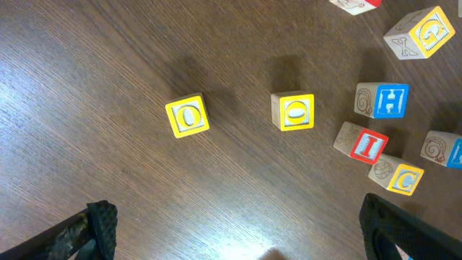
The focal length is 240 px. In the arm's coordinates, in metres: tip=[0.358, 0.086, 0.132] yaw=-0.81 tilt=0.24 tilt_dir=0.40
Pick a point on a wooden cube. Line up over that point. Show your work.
Wooden cube: pixel (422, 32)
Where the gripper would land: (217, 131)
Gap right in the image ≈ 0.170 m
Gap up in the image ≈ 0.092 m
Image right, in the arm's axes = (cos(yaw), sin(yaw)) = (cos(-0.81), sin(-0.81)) = (0.689, -0.724)
Image up, in the arm's axes = (-sin(yaw), cos(yaw)) = (0.724, 0.689)
Move = gap right × image right + gap up × image up = 0.170 × (0.689, -0.724) + 0.092 × (0.724, 0.689) = (0.184, -0.060) m
New position = tip + move = (0.358, 0.086) + (0.184, -0.060) = (0.542, 0.026) m
Distance to move = √(0.184² + (-0.060)²) = 0.194 m
Lined up before moving (within 0.02 m)? 0.194 ≥ 0.02, so no
